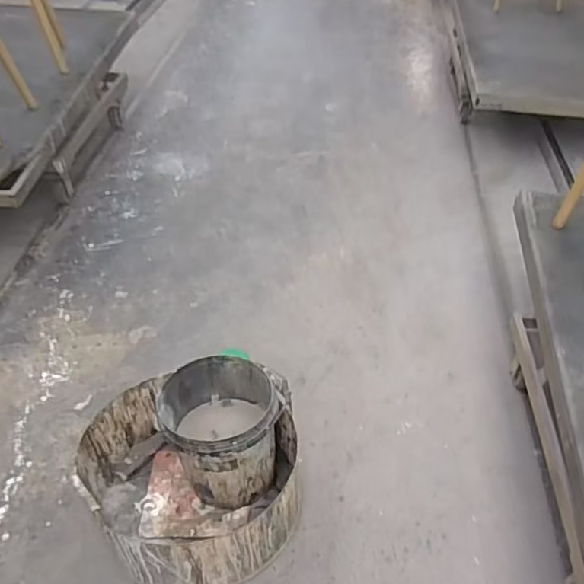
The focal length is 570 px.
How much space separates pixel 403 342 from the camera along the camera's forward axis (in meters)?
2.119

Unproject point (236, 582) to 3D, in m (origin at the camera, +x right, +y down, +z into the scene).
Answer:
(-0.146, 0.783, 1.411)

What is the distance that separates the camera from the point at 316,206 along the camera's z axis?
9.415 ft

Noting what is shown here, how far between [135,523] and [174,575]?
0.794 ft

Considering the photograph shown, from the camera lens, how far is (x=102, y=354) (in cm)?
213.6

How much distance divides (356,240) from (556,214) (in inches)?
37.28

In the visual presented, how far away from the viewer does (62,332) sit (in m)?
2.216

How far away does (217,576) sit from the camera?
1.367m

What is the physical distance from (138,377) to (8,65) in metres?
1.374

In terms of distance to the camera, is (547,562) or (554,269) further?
(554,269)

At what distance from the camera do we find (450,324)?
7.066 ft

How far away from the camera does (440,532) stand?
4.935 ft

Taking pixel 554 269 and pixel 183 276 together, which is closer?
pixel 554 269

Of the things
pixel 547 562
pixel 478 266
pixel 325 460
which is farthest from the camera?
pixel 478 266

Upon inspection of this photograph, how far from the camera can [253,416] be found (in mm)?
1604

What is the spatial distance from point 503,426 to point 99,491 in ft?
4.221

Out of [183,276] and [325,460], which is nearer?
[325,460]

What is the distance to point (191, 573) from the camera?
133.7cm

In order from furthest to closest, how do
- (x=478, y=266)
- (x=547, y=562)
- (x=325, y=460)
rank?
(x=478, y=266) → (x=325, y=460) → (x=547, y=562)

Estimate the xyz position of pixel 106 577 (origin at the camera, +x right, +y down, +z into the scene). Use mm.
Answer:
(-492, 771, 1445)

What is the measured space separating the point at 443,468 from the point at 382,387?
384 millimetres

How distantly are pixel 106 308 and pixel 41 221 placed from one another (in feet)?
2.169

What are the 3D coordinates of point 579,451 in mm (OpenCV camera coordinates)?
(701, 392, 1268)
